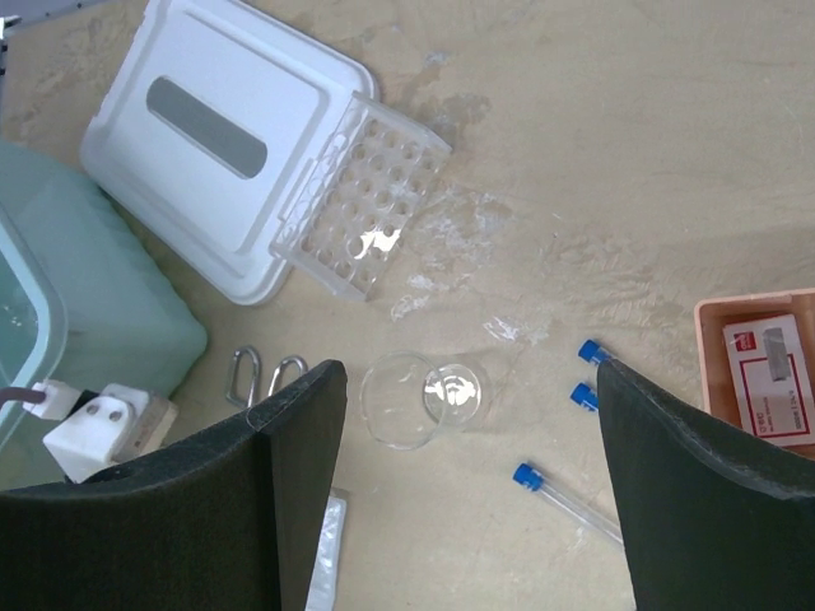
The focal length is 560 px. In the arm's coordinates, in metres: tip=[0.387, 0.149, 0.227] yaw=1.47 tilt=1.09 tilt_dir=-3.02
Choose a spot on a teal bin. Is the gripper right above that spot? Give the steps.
Teal bin: at (55, 304)
Going straight down, the gripper lands at: (607, 384)
Error right in the image: about -0.306 m
Error up in the image: about 0.046 m
Image right, in the arm's axes = (cos(yaw), sin(yaw)) = (cos(1.47), sin(1.47)) = (0.101, 0.995)
Image up, in the arm's axes = (-sin(yaw), cos(yaw)) = (-0.995, 0.101)
Move = error right * image right + error up * image up = -0.306 * (0.101, 0.995) + 0.046 * (-0.995, 0.101) = (-0.077, -0.300) m
New position = tip + move = (0.387, 0.149) + (-0.077, -0.300) = (0.310, -0.151) m
Distance to move = sqrt((-0.077)^2 + (-0.300)^2) = 0.310 m
Lined up (within 0.02 m)? 0.310 >= 0.02, so no
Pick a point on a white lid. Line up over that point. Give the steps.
White lid: at (231, 92)
Going straight down, the gripper lands at: (607, 384)
Error right in the image: about -0.304 m
Error up in the image: about 0.249 m
Image right, in the arm's axes = (cos(yaw), sin(yaw)) = (cos(1.47), sin(1.47)) = (0.101, 0.995)
Image up, in the arm's axes = (-sin(yaw), cos(yaw)) = (-0.995, 0.101)
Move = error right * image right + error up * image up = -0.304 * (0.101, 0.995) + 0.249 * (-0.995, 0.101) = (-0.278, -0.277) m
New position = tip + move = (0.387, 0.149) + (-0.278, -0.277) = (0.109, -0.128) m
Distance to move = sqrt((-0.278)^2 + (-0.277)^2) = 0.392 m
Lined up to begin with (within 0.02 m)? 0.392 >= 0.02, so no
